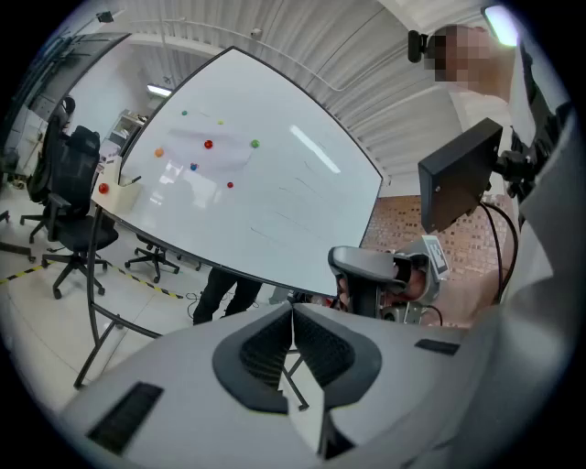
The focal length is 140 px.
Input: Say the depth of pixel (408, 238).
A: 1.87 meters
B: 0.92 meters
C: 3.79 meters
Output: A
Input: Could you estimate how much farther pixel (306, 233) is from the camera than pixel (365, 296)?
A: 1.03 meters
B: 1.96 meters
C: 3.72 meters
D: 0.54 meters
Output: D
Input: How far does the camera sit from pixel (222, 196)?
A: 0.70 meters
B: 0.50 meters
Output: B
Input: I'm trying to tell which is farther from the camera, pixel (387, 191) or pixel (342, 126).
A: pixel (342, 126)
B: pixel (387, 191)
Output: B
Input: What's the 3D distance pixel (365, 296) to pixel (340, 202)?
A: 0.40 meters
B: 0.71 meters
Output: B
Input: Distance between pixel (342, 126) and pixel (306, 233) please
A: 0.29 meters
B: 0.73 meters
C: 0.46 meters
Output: B
